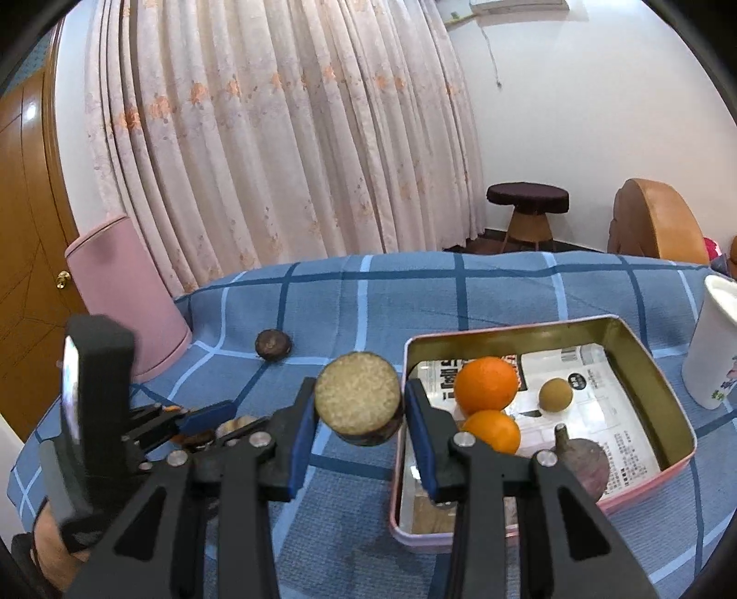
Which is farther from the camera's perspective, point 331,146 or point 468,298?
point 331,146

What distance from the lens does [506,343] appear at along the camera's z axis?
8.20 inches

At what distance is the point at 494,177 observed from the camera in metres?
2.034

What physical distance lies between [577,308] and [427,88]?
1.966 m

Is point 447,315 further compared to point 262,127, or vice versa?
point 262,127

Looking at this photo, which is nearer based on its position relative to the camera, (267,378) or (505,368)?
(505,368)

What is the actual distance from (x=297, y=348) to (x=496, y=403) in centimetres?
21.5

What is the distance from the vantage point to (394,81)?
1218mm

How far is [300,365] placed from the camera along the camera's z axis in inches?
11.29

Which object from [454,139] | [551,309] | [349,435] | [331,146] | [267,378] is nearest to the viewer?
[349,435]

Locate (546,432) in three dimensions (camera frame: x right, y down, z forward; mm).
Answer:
(134, 84, 157)

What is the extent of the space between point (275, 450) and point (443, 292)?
0.767 feet

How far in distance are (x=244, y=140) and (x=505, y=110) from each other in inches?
79.44

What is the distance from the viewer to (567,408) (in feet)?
0.544

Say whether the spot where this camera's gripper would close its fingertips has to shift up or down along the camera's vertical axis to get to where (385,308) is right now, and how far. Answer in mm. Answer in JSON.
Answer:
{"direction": "up", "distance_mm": 43}

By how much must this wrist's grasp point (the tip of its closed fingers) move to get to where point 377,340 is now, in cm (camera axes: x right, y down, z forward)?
(1.7, -1.1, 15.4)

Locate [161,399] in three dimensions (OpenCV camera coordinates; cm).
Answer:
(-24.2, 10.3, 27.1)

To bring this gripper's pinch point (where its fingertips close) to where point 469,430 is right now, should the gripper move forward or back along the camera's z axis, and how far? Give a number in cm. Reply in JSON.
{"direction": "forward", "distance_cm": 2.6}

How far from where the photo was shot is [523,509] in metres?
0.058

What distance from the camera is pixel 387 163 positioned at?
1.356m

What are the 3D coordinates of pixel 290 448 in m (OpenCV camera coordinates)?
(-0.021, 0.040, 0.077)

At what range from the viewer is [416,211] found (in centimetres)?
162.6

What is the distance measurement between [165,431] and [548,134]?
8.384 feet

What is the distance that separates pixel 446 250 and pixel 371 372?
2.109 m

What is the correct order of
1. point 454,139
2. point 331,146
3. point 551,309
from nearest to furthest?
point 551,309
point 331,146
point 454,139

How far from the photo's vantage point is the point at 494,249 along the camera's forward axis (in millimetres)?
2049

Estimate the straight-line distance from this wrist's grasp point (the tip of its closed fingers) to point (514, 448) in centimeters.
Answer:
10.1
